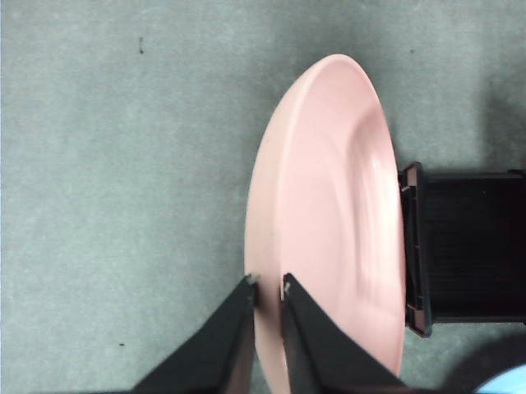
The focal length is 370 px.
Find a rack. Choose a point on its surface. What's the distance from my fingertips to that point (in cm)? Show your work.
Where the fingertips would meet: pixel (272, 286), depth ≈ 12.3 cm
Rack: pixel (464, 247), depth ≈ 29.5 cm
Forward = object depth - fingertip depth = 29.5 - 12.3 = 17.2 cm
Right of the fingertips ≈ 15.3 cm
Down from the fingertips ≈ 1.0 cm
Total distance = √(forward² + right² + down²) = √(17.2² + 15.3² + 1.0²) = 23.0 cm
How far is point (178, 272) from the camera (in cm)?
30.5
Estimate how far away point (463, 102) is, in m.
0.317
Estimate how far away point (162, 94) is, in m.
0.325
